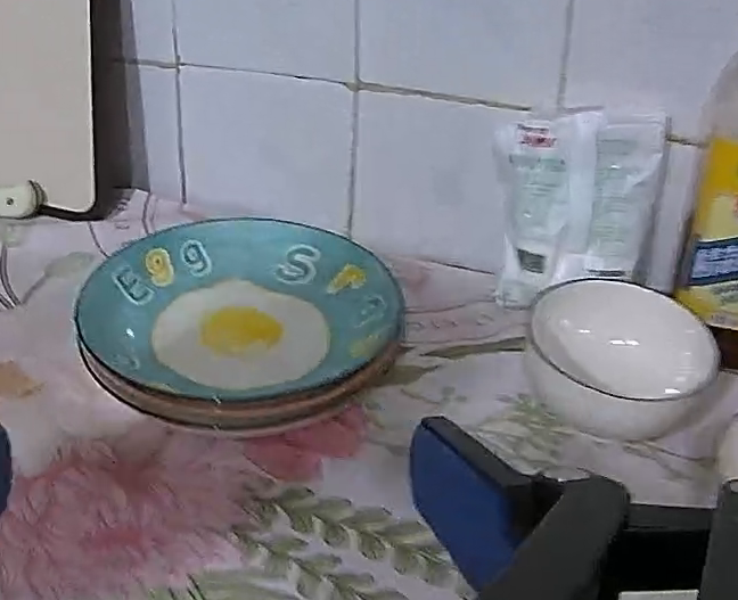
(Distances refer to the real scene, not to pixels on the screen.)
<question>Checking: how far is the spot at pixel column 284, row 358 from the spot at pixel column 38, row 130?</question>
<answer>31.6 cm</answer>
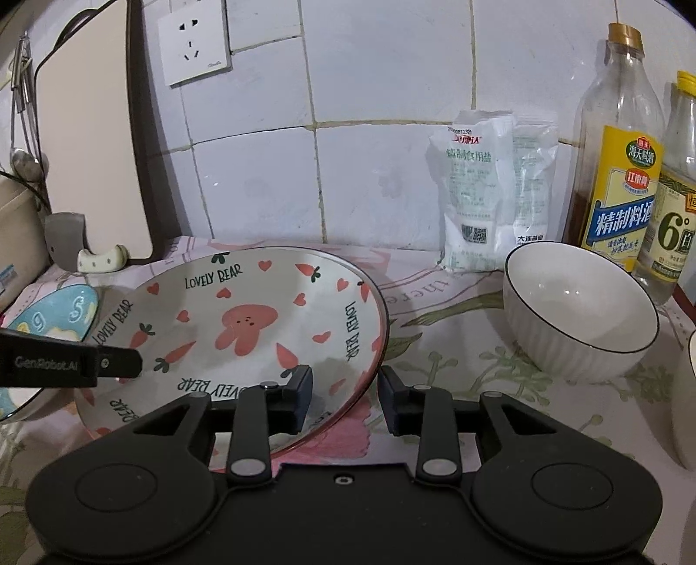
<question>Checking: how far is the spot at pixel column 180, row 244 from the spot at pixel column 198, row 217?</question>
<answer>4.1 cm</answer>
